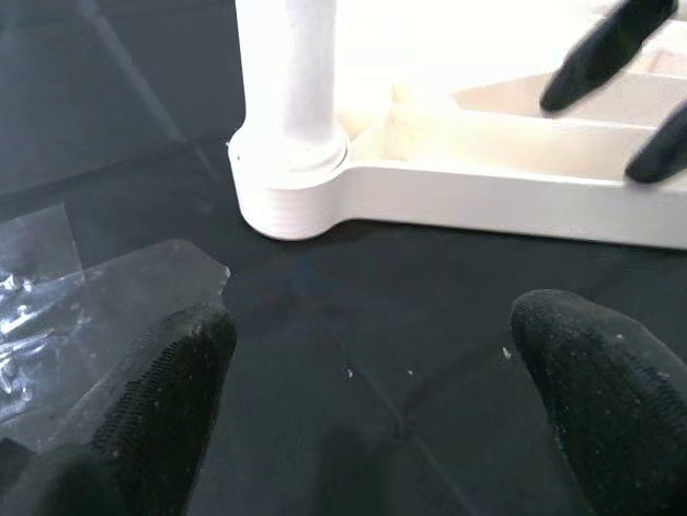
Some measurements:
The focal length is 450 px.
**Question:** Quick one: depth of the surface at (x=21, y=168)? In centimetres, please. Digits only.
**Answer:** 26.4

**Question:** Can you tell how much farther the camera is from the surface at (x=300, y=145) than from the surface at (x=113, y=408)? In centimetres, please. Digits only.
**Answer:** 14.7

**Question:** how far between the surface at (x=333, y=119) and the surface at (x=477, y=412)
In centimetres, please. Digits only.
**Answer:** 14.4

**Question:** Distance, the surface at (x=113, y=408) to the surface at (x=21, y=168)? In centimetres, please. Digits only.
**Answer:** 26.7

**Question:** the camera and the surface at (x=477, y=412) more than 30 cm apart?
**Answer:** no

